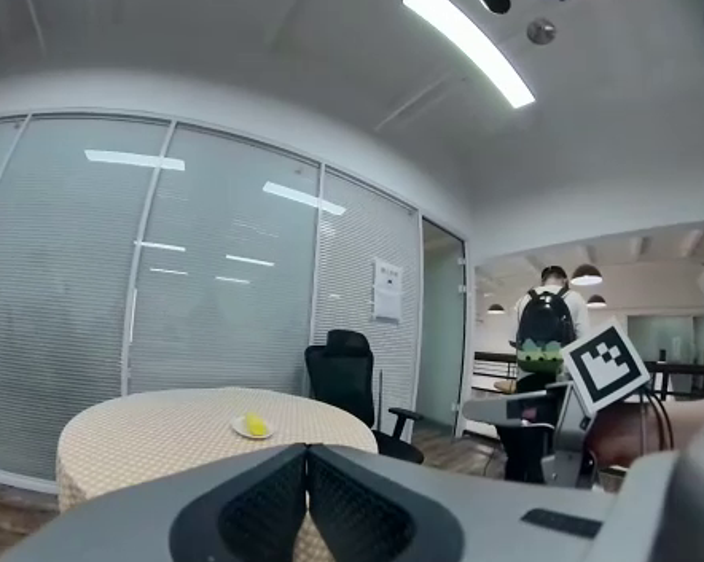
Prompt: Which is the more faraway one, the spot at (287,363) or the corn cob at (254,424)?
Response: spot at (287,363)

Prompt: Relative to the spot at (190,266), how far back does the spot at (289,121) sit? Measure in centimetres. Number only.
Response: 59

Prompt: Is the distance from the camera to the spot at (104,430) smaller than the distance from the camera to the spot at (418,169)?
Response: Yep

Prompt: depth from camera for the spot at (486,252)
Measure in centimetres. Number only.
Response: 289

Prompt: At what distance from the camera does the spot at (419,148) appear? Measure in centimetres. Number only.
Response: 270

